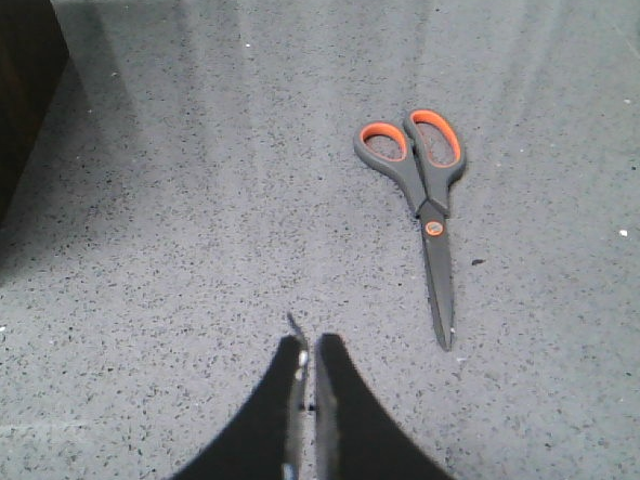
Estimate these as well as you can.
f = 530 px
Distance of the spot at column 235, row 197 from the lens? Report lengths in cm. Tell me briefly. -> Close to 36.5 cm.
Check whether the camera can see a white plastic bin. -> No.
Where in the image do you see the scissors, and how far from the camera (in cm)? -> column 429, row 223, 34.0 cm
